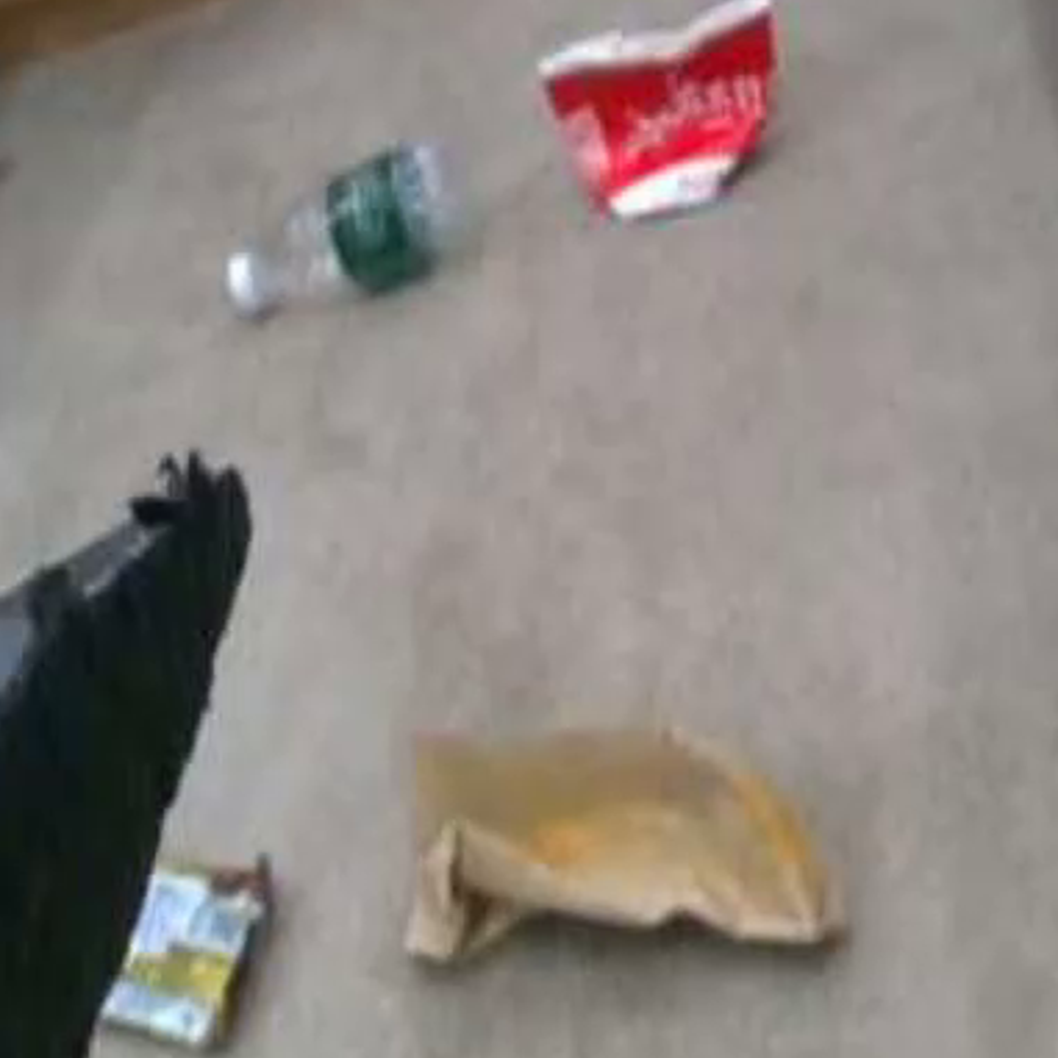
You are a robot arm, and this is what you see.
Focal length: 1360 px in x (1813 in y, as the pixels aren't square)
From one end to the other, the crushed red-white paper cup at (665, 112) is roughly 14.7 centimeters.
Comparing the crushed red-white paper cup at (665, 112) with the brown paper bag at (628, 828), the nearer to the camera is the brown paper bag.
